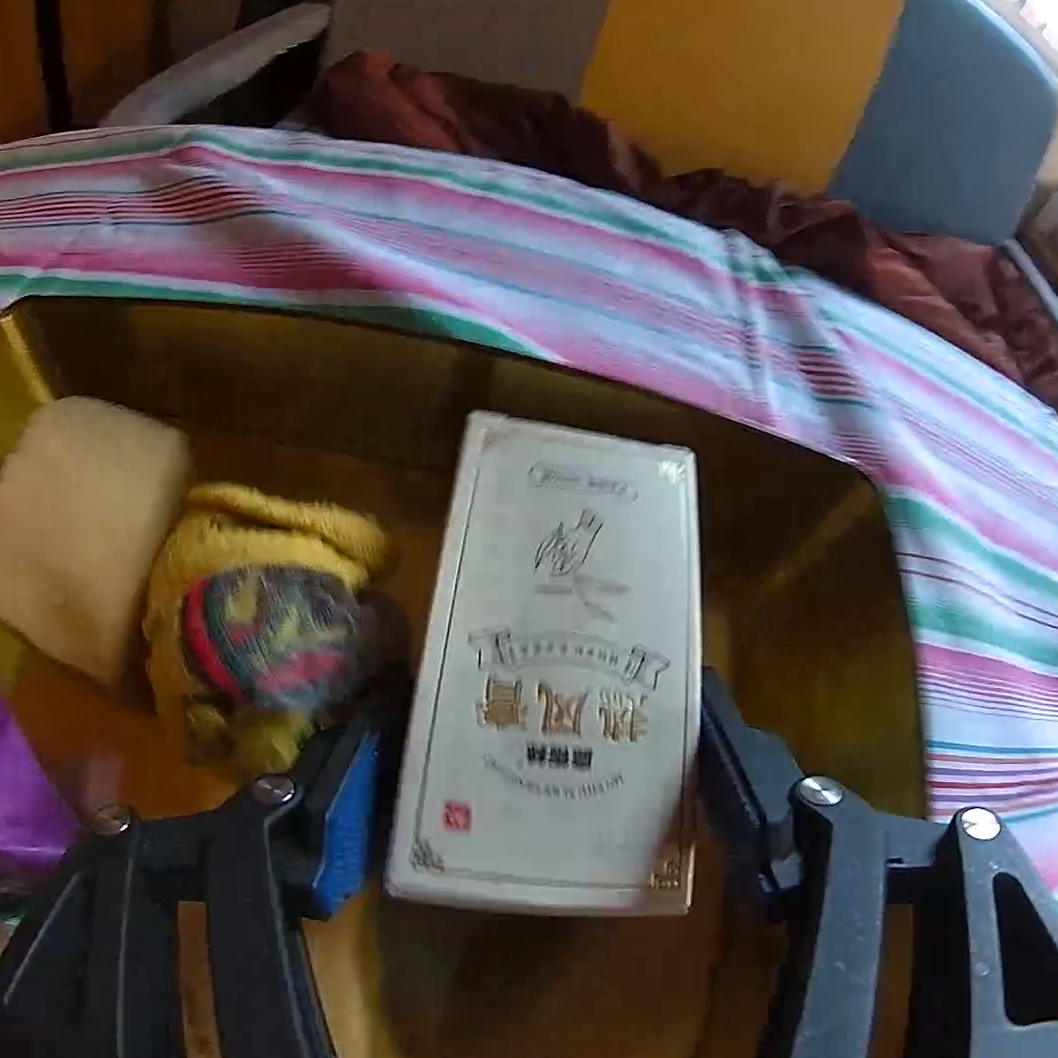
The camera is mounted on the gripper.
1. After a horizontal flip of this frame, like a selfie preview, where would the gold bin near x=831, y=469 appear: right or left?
Left
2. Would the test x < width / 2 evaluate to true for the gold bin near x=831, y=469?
No
